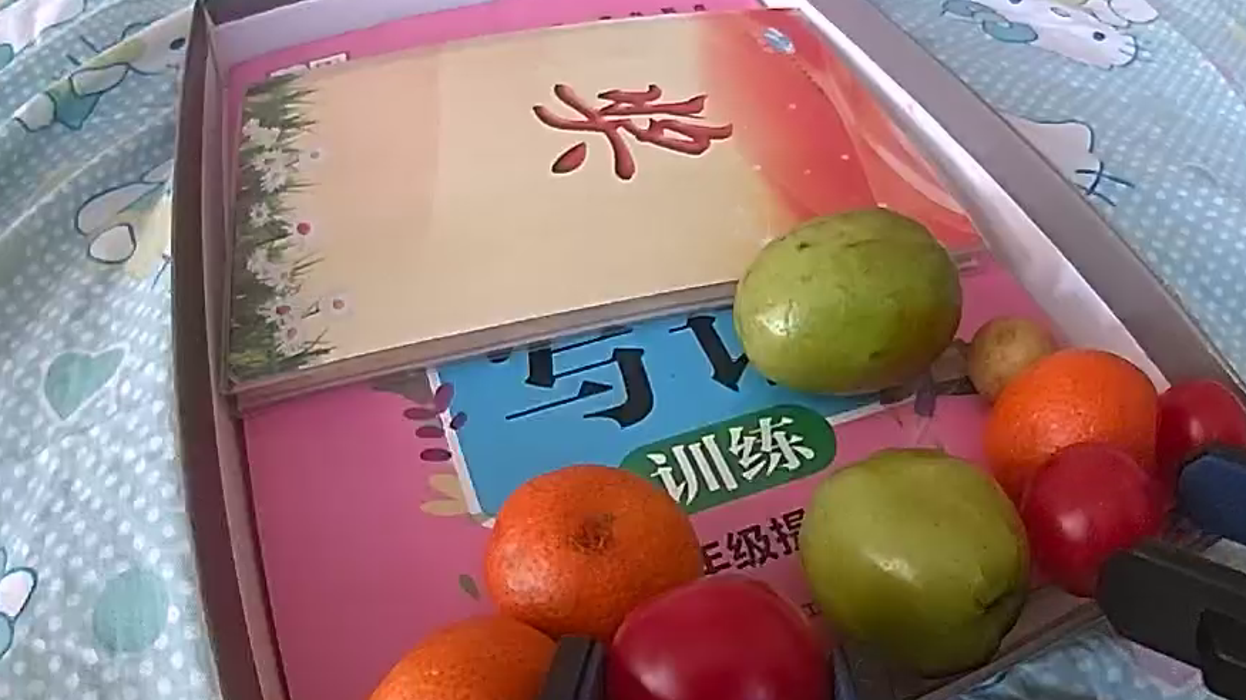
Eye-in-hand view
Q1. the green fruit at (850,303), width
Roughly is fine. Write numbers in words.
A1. five centimetres

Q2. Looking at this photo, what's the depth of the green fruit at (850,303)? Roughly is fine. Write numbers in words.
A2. eighteen centimetres

